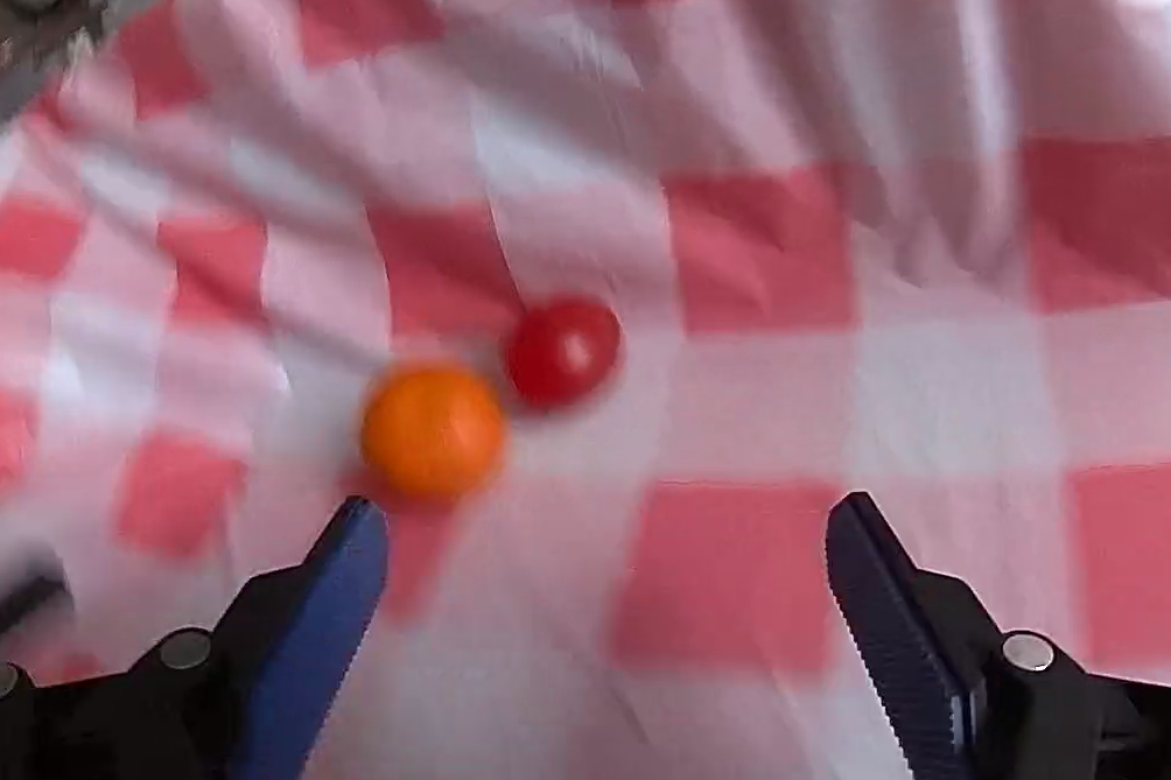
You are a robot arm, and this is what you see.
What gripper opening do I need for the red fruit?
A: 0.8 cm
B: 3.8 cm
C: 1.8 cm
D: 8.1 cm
B: 3.8 cm
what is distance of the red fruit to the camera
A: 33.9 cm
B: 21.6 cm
B: 21.6 cm
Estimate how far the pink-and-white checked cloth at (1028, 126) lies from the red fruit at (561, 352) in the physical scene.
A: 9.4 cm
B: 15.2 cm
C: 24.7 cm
B: 15.2 cm
